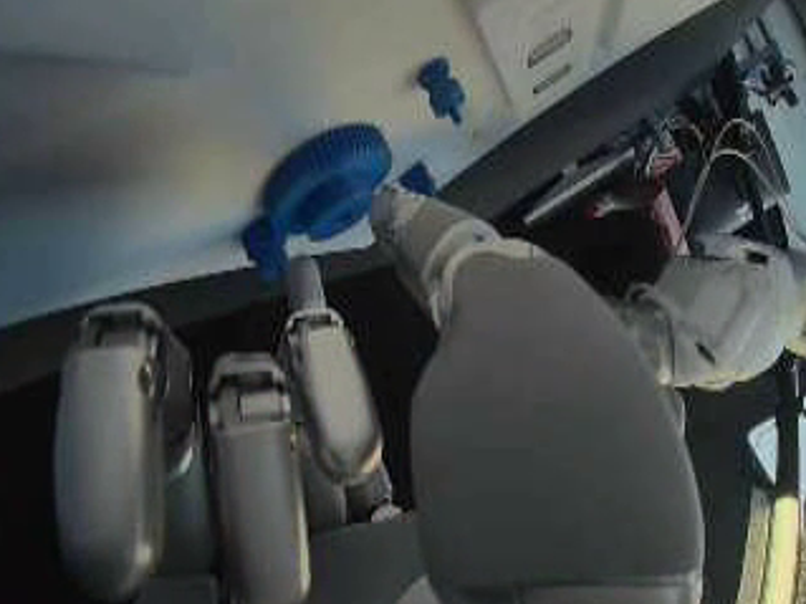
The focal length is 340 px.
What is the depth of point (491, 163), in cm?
28.6
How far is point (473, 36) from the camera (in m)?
0.111
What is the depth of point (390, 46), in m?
0.098
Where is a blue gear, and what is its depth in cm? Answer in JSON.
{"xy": [329, 180], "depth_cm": 13.5}
